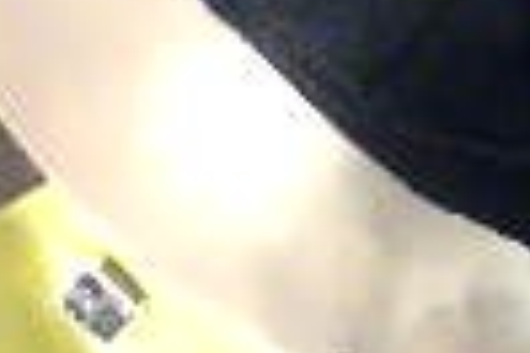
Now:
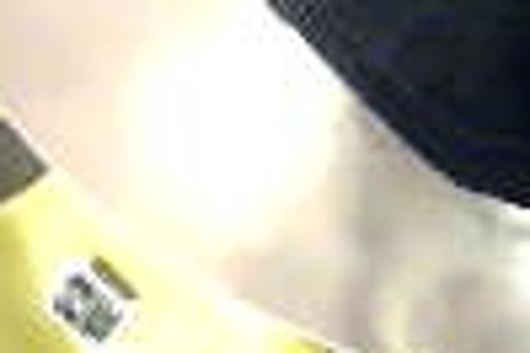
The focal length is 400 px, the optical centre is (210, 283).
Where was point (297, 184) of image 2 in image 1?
[289, 208]
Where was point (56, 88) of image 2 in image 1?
[54, 100]
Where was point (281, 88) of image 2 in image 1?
[274, 108]
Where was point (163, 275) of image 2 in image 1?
[171, 278]
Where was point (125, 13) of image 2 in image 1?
[121, 26]
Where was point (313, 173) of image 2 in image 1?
[305, 198]
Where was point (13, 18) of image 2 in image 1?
[13, 28]
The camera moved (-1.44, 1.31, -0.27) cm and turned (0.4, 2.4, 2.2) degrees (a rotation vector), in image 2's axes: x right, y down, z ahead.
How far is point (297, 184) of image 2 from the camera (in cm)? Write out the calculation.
In image 1: (289, 208)
Lens distortion: small
Without the rotation = (289, 208) rotated by (-0.4, -2.4, -2.2) degrees = (269, 209)
Disparity in x = 269 − 297 = -28 px
Pixels from centre = 269 − 210 = 59 px
Depth = (focal length × move right − pixels from centre × move ahead) ÷ disparity = (400 × (-1.44) − 59 × (-0.27)) ÷ (-28) = (-576 − (-15.93)) ÷ (-28) = -560.07 ÷ (-28) = 20.0 cm
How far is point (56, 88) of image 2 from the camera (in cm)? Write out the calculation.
In image 1: (54, 100)
Lens distortion: too large to triangulate
Estimated depth ≈ 22.5 cm
